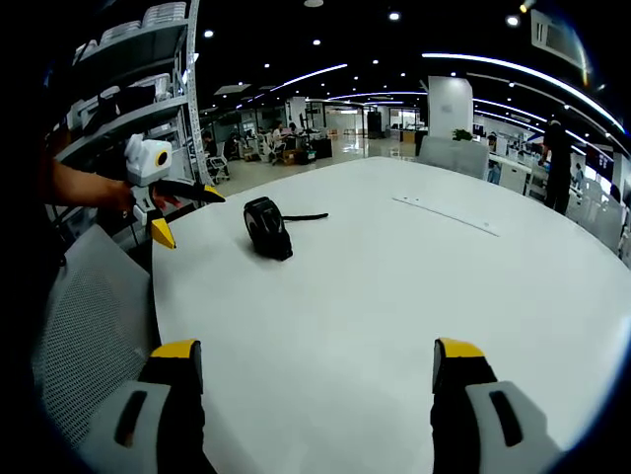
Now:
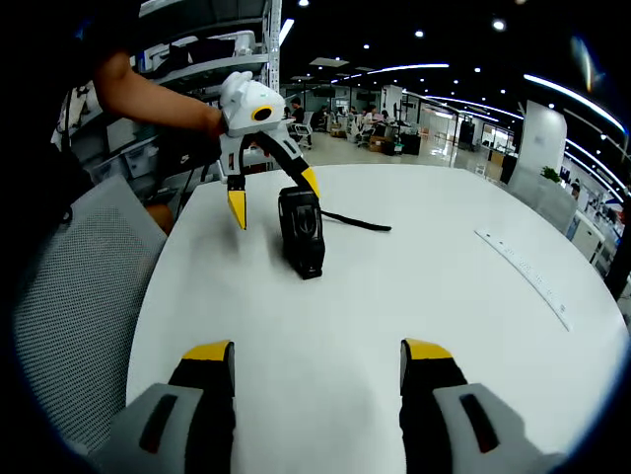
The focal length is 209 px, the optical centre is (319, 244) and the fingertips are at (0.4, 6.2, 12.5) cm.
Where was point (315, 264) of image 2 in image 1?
[287, 247]
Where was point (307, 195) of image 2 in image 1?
[266, 202]
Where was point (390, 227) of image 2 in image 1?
[327, 213]
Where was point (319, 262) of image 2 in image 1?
[289, 245]
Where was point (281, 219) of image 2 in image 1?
[249, 225]
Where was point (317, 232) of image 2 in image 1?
[281, 226]
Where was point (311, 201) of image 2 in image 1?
[271, 205]
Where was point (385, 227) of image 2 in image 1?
[323, 215]
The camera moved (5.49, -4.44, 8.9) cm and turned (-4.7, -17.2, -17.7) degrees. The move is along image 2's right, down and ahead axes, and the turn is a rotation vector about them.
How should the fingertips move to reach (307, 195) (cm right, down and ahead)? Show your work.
Same point in image 1: (266, 202)
Lens distortion: small
Without the rotation = (266, 202) rotated by (4.7, 17.2, 17.7) degrees = (346, 180)
Parallax in x = 346 - 307 = 39 px
Pixels from centre = 346 - 319 = 27 px
Depth = (focal length * move right - pixels from centre * move ahead) / parallax = (209 * 5.49 - 27 * 8.9) / 39 = (1147.41 - 240.3) / 39 = 907.11 / 39 = 23.3 cm
Right of the camera ~ -1.4 cm
Down from the camera ~ -5.6 cm
From the fingertips = (right, down, depth) - fingertips = (-1.4, -5.6, 23.3) - (0.4, 6.2, 12.5) = (-1.8, -11.8, 10.8) cm
Between the fingers? no
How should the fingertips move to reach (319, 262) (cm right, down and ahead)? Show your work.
Same point in image 1: (289, 245)
Lens distortion: small
Without the rotation = (289, 245) rotated by (4.7, 17.2, 17.7) degrees = (355, 228)
Parallax in x = 355 - 319 = 36 px
Pixels from centre = 355 - 319 = 36 px
Depth = (focal length * move right - pixels from centre * move ahead) / parallax = (209 * 5.49 - 36 * 8.9) / 36 = (1147.41 - 320.4) / 36 = 827.01 / 36 = 23.0 cm
Right of the camera = (x - centre x) * depth / focal length = (319 - 319) * 23.0 / 209 = 0.0 cm
Down from the camera = (y - centre y) * depth / focal length = (262 - 244) * 23.0 / 209 = 2.0 cm
From the fingertips = (right, down, depth) - fingertips = (0.0, 2.0, 23.0) - (0.4, 6.2, 12.5) = (-0.4, -4.2, 10.5) cm
Between the fingers? no
